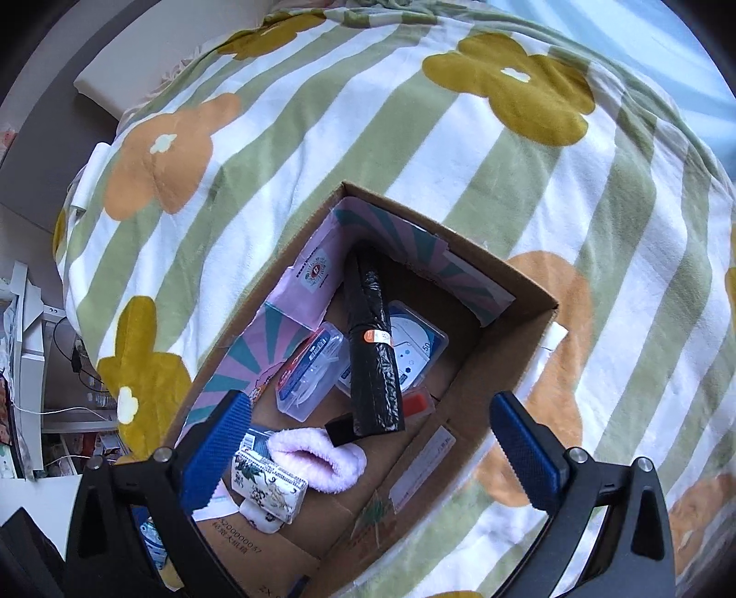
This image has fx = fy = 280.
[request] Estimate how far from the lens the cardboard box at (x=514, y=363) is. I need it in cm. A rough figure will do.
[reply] 15 centimetres
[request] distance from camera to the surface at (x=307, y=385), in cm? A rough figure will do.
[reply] 21 centimetres
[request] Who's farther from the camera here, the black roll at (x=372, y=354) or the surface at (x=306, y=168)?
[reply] the surface at (x=306, y=168)
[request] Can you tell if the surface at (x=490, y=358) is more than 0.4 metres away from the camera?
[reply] no
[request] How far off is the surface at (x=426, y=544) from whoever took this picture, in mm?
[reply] 206 millimetres
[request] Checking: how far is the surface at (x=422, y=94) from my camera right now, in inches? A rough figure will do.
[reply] 10 inches
